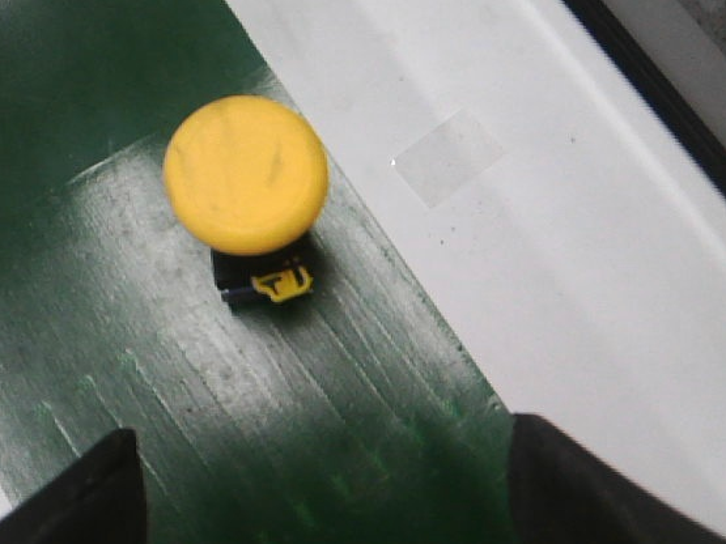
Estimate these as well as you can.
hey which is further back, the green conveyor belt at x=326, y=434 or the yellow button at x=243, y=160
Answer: My answer is the green conveyor belt.
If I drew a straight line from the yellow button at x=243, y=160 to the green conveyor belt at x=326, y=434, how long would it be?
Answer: Best guess: 3.8 inches.
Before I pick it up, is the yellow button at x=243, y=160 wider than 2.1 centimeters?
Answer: yep
